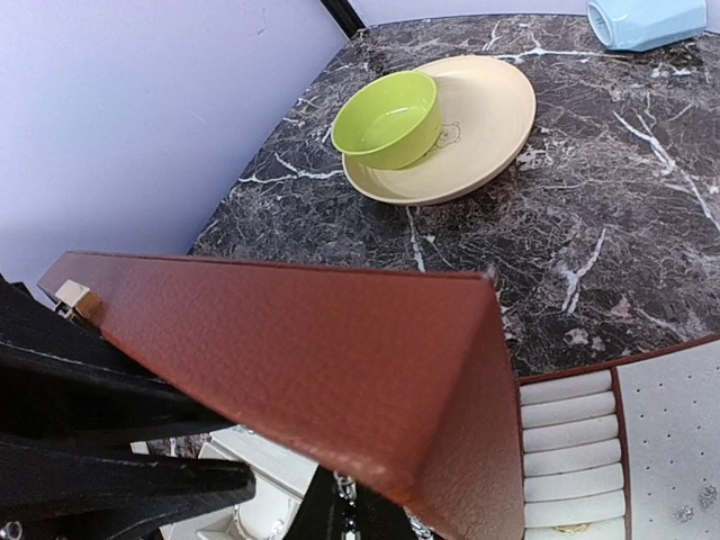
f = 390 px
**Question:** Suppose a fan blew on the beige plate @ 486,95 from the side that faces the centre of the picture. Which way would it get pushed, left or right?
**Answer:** Right

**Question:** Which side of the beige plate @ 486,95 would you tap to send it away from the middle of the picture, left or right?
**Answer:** Left

